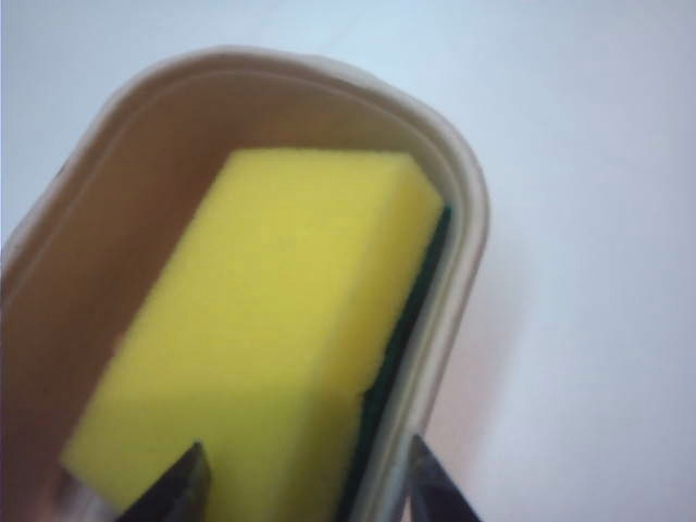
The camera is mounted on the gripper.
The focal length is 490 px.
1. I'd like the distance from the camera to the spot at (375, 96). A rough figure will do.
6 in or so.
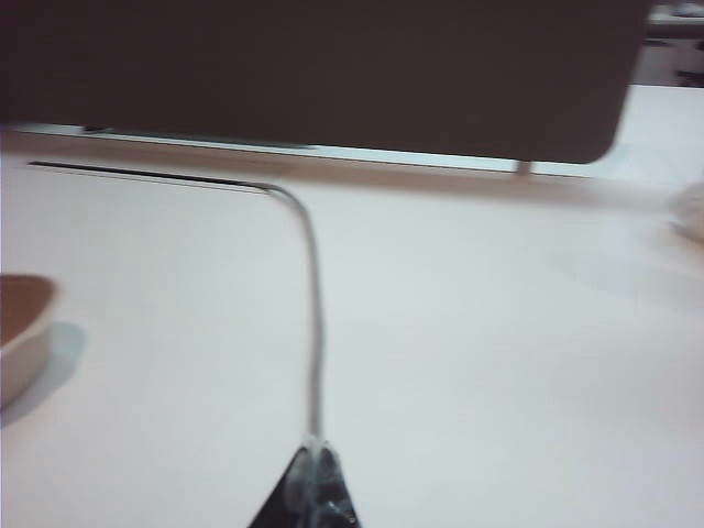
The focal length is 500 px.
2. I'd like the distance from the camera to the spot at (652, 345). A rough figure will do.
14 in or so.
